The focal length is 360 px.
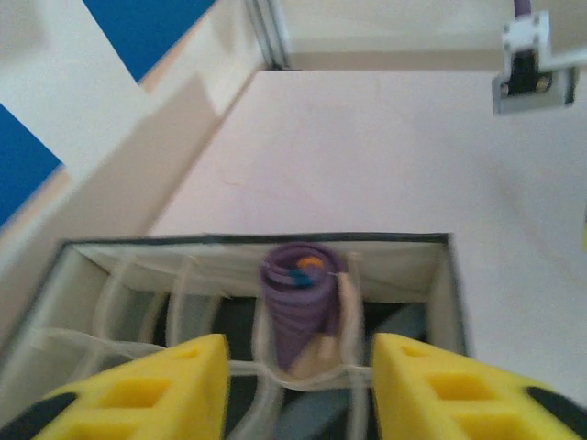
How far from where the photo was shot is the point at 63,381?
27.7 centimetres

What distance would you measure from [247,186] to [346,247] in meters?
0.223

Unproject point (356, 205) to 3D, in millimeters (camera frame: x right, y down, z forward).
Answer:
(67, -15, 389)

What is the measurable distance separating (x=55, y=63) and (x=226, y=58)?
26.3 cm

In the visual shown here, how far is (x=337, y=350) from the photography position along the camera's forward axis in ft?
0.767

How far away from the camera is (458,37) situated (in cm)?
51.4

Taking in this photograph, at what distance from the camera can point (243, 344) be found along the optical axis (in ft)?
1.037

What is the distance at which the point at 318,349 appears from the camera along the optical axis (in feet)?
0.775

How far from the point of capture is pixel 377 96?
0.490 m

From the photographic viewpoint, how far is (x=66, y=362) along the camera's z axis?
277 mm

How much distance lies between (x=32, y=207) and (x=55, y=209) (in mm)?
21

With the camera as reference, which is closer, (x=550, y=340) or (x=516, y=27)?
(x=516, y=27)

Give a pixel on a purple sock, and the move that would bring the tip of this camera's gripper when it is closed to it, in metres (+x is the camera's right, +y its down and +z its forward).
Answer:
(298, 297), offset (0.001, 0.015, 0.139)

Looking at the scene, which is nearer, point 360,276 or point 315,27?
point 360,276

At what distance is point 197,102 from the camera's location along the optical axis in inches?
19.50

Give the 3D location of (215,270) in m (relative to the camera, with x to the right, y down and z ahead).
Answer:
(-0.064, 0.042, 0.293)

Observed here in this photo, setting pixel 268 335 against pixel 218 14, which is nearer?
pixel 268 335

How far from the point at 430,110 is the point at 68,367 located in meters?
0.461
